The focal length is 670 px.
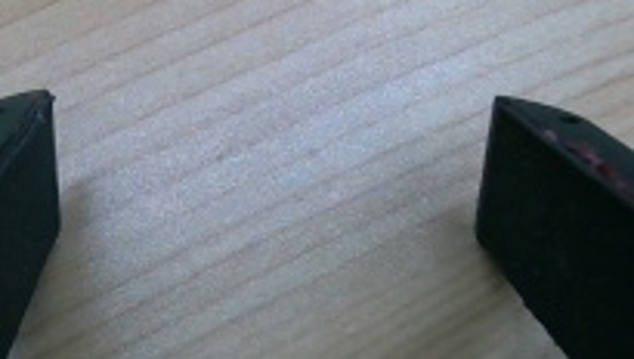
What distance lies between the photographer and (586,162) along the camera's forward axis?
0.250 ft

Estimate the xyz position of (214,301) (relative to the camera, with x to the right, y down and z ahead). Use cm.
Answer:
(-1.6, 1.9, 10.4)

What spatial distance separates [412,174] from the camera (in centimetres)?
11.7

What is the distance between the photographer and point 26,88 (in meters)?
0.112

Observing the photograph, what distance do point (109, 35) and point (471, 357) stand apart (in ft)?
0.264

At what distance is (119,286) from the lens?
0.337ft

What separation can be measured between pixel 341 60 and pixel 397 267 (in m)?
0.038

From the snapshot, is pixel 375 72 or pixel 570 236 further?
pixel 375 72

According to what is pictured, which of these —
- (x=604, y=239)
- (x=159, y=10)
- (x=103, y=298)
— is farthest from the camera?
(x=159, y=10)

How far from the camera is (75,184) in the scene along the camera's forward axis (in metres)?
0.107

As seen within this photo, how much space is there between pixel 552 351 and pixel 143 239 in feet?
0.208

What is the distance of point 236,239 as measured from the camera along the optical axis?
108 millimetres

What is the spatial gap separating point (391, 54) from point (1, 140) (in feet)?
0.247

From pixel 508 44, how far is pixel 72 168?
8.2cm

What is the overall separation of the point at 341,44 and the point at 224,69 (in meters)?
0.022

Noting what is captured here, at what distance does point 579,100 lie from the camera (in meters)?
0.127

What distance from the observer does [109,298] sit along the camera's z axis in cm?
10.2

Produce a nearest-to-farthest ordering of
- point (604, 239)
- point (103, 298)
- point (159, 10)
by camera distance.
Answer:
point (604, 239) < point (103, 298) < point (159, 10)

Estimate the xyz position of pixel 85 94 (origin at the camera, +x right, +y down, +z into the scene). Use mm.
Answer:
(-41, -15, 113)

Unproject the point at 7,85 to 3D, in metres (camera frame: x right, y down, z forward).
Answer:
(-0.055, -0.016, 0.112)

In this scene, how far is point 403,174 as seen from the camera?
0.384 ft
